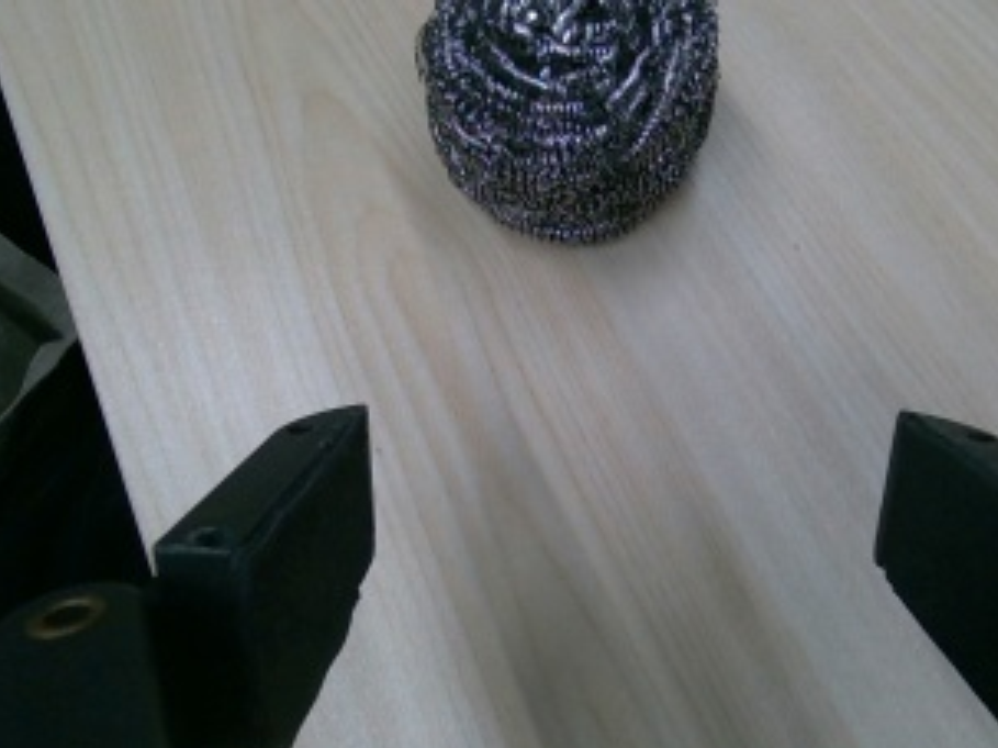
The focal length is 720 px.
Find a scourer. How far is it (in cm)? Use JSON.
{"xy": [568, 107], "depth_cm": 12.6}
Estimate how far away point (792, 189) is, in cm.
16.2
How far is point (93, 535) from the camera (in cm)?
23.9
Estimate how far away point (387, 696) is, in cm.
13.5
